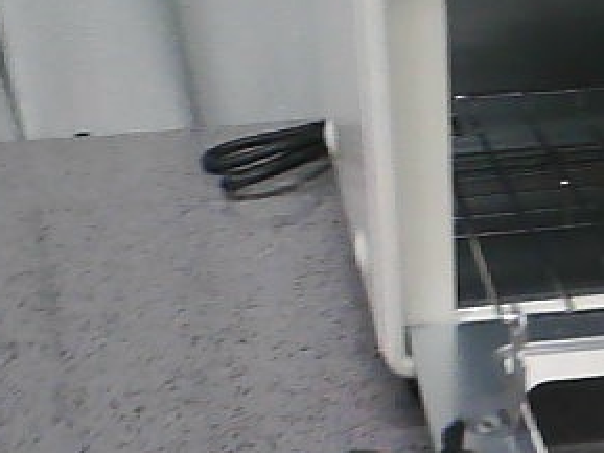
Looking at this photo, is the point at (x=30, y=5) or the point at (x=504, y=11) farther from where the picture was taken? the point at (x=30, y=5)
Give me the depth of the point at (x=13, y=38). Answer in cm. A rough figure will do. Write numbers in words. sixty-three centimetres
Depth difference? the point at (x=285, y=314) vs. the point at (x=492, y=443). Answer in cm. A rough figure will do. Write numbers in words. fifteen centimetres
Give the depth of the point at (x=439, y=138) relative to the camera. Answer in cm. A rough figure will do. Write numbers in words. thirty-two centimetres
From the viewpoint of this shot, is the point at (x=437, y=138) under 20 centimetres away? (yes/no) no
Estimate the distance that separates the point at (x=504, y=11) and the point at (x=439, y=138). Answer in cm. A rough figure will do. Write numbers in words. twenty-two centimetres
